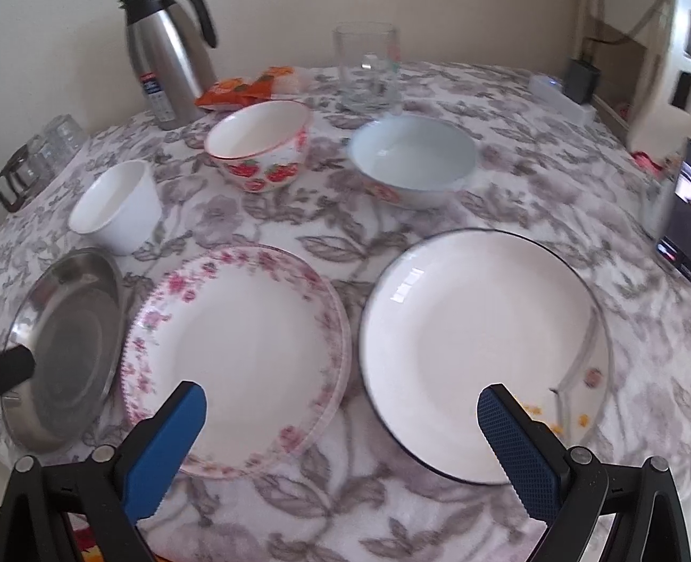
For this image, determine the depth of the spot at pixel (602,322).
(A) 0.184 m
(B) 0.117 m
A
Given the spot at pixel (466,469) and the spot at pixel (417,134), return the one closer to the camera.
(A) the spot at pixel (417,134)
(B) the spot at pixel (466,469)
B
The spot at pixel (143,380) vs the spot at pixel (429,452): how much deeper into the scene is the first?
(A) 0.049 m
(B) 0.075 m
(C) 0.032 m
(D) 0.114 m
A
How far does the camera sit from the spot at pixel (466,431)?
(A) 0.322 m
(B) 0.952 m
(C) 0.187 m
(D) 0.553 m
C
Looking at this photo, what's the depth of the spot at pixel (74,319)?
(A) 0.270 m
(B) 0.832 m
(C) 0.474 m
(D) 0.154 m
A
